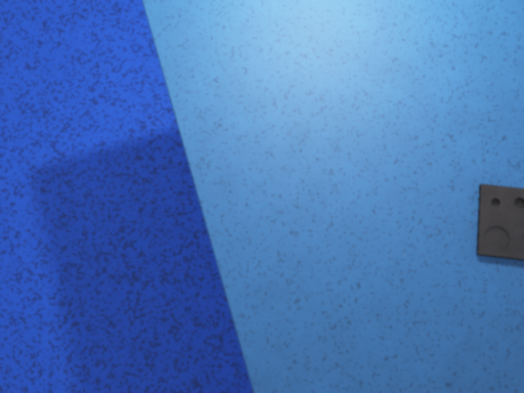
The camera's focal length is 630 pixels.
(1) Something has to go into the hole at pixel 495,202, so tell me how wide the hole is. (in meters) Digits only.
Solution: 0.015
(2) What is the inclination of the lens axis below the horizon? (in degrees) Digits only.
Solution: 77
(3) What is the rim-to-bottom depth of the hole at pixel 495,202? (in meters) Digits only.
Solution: 0.007
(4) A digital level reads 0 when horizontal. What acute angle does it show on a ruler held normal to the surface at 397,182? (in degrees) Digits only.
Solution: 90
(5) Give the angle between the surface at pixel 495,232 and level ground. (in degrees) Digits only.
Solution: 2
